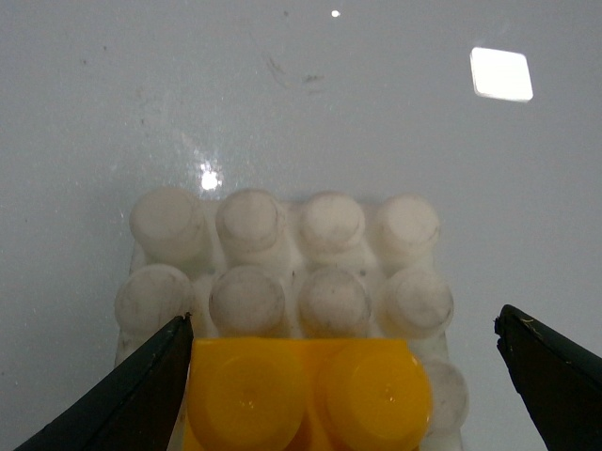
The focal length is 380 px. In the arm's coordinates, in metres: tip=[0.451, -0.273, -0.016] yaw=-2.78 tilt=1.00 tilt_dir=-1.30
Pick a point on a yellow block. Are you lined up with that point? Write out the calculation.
Yellow block: pixel (310, 395)
Spot straight below the gripper: (320, 324)
Offset right in the image ≈ -0.006 m
Offset up in the image ≈ -0.021 m
Image right, in the arm's axes = (cos(yaw), sin(yaw)) = (cos(-2.78), sin(-2.78)) = (-0.935, -0.354)
Image up, in the arm's axes = (-sin(yaw), cos(yaw)) = (0.354, -0.935)
Move = offset right × image right + offset up × image up = -0.006 × (-0.935, -0.354) + (-0.021) × (0.354, -0.935) = (-0.002, 0.022) m
New position = tip + move = (0.451, -0.273) + (-0.002, 0.022) = (0.449, -0.251) m
Distance to move = √((-0.002)² + 0.022²) = 0.022 m
Lined up (within 0.02 m)? 0.022 ≥ 0.02, so no
